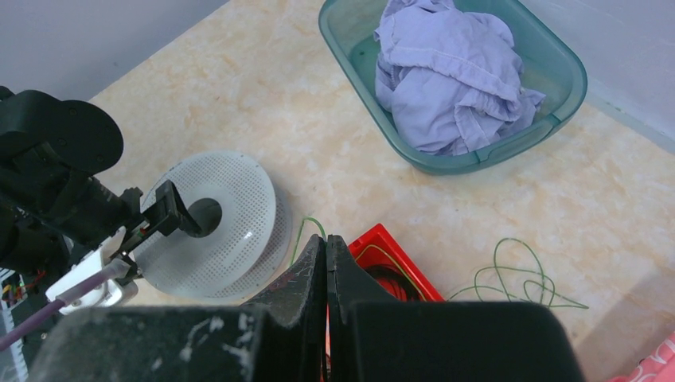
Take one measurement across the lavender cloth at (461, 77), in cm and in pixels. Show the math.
Actual span ~ 19.3 cm
Endpoints: (376, 77), (519, 77)
Span in the image = 519 - 376 = 143 px
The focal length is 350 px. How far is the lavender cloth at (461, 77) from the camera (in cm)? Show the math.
Distance from the camera = focal length * actual span / span in the image = 350 * 19.3 / 143 = 47.2 cm
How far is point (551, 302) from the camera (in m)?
0.39
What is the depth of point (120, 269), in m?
0.29
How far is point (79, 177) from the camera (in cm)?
28.2
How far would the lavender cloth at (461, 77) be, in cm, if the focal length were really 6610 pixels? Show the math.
Distance from the camera = focal length * actual span / span in the image = 6610 * 19.3 / 143 = 892.1 cm
